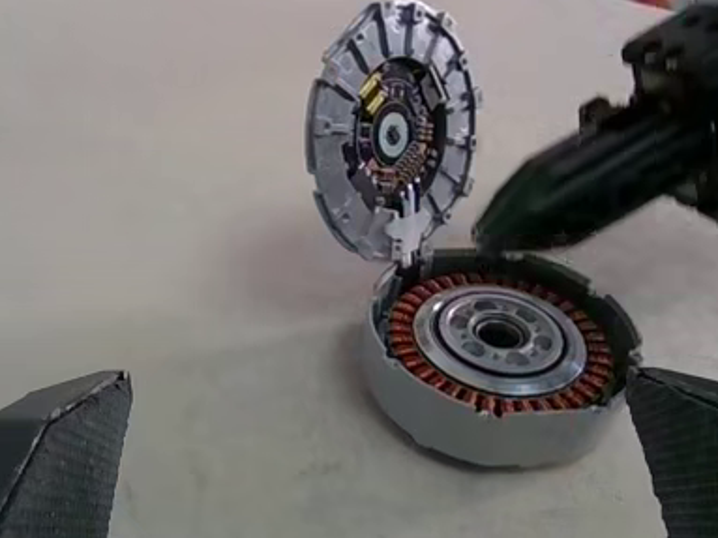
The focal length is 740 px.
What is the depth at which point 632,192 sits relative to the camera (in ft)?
0.788

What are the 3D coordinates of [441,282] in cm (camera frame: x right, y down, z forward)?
(3.0, 0.6, 27.3)

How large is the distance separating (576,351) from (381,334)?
65 mm

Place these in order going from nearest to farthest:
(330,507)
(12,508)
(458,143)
(12,508), (330,507), (458,143)

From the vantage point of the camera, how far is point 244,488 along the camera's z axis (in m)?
0.219

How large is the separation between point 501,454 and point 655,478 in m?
0.131

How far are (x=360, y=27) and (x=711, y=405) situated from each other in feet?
0.603

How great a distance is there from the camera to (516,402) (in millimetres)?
225

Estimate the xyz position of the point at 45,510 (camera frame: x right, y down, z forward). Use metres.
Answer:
(-0.031, 0.024, 0.068)

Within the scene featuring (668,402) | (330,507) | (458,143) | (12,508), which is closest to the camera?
(12,508)

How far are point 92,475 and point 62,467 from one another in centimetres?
1.1

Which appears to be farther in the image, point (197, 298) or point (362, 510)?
point (197, 298)

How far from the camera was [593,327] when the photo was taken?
260mm

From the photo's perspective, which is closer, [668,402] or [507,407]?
[668,402]

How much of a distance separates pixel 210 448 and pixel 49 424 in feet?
0.541

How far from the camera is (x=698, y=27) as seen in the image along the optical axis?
25.2 cm

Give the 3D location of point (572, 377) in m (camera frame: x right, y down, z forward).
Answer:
(0.068, 0.035, 0.237)

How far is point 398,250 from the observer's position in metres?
0.264

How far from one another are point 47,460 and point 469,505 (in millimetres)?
176

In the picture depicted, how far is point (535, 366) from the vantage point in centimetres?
24.0

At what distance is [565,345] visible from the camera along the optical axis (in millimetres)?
250

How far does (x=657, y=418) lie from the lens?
0.097 metres

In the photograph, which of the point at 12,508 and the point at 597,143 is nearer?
the point at 12,508
